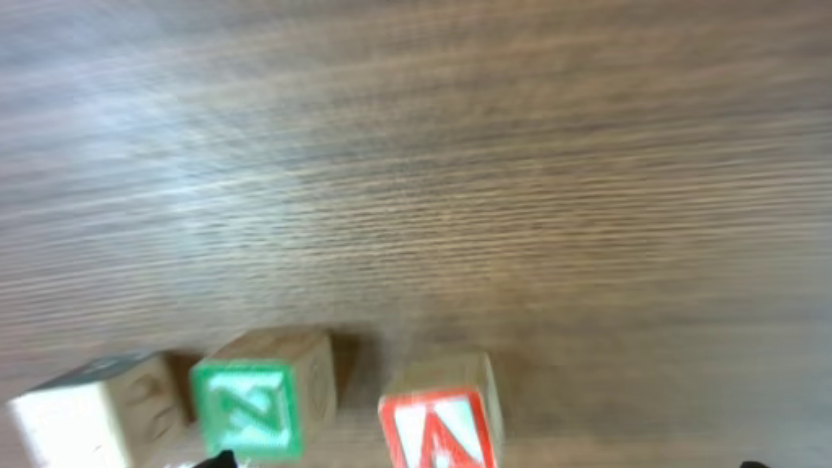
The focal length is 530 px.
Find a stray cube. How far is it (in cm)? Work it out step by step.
Pixel: (264, 382)
Opposite edges: (196, 398), (335, 391)
Apparent size = sqrt((335 - 196)^2 + (398 - 391)^2) = 139 px
Physical size: about 4.1 cm
Depth = focal length * physical size / apparent size = 530 * 4.1 / 139 = 15.6 cm
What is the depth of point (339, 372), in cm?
17.9
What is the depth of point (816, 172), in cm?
15.1
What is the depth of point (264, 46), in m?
0.155
